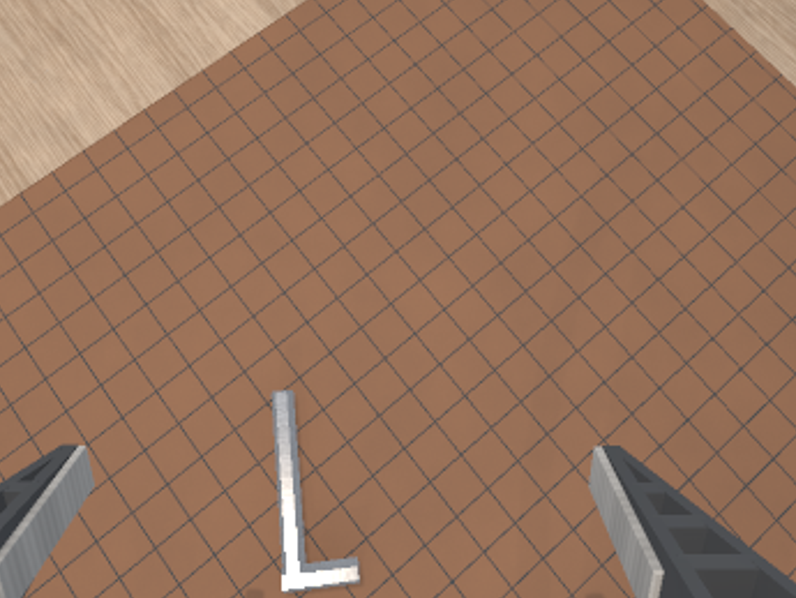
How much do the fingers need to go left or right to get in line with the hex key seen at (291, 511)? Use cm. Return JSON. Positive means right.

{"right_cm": -2.4}

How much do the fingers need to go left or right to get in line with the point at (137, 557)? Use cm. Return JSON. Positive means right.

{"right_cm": -8.0}

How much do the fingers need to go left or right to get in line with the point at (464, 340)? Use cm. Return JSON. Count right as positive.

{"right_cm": 3.9}

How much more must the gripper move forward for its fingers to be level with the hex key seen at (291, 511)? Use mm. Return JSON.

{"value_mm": 61}

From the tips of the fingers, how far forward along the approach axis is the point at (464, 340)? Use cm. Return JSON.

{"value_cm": 10.1}

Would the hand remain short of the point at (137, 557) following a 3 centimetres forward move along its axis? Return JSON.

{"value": true}

